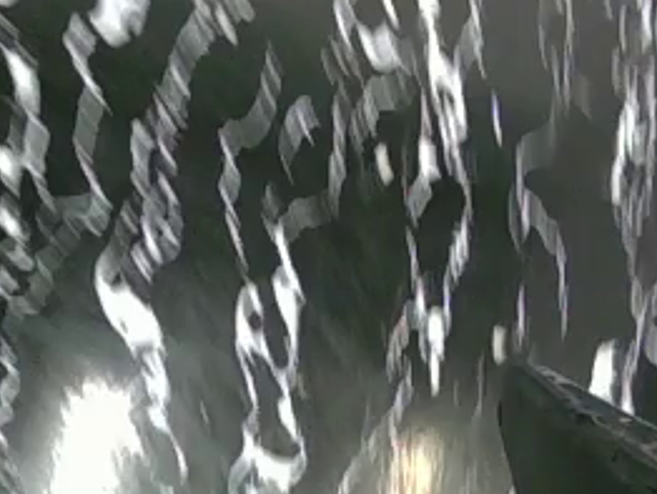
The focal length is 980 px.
<question>Which is closer: point <512, 91>, point <11, 144>?</question>
<answer>point <11, 144></answer>
<question>I'm checking: point <447, 129> further than 9.1 inches from the camera? Yes or no?</question>
<answer>Yes.</answer>
<question>So how far is point <194, 109> from point <282, 312> (inches)? Digits only.</question>
<answer>3.3</answer>
<question>Distance, point <447, 129> to point <61, 174> (inches)? Digits only.</question>
<answer>6.4</answer>
<question>What's the distance to point <61, 174> from the camera position (inches)? Digits only.</question>
<answer>13.4</answer>
<question>Camera-to-point <282, 312> range (inches)? Digits only.</question>
<answer>14.7</answer>
